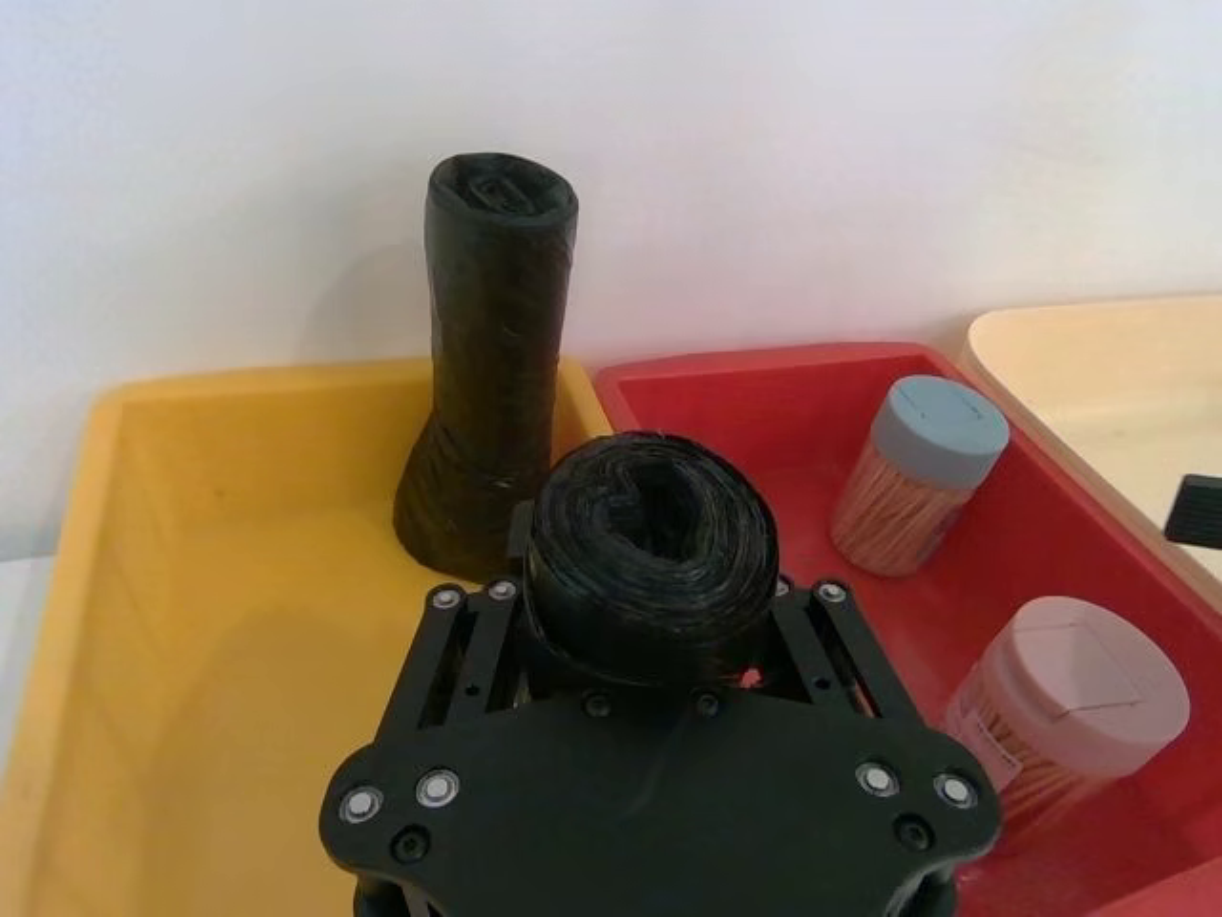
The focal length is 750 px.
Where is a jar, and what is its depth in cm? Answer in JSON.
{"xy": [940, 434], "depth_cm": 31.1}
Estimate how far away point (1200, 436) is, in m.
0.499
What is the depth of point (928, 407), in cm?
32.4
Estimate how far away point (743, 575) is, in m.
0.134
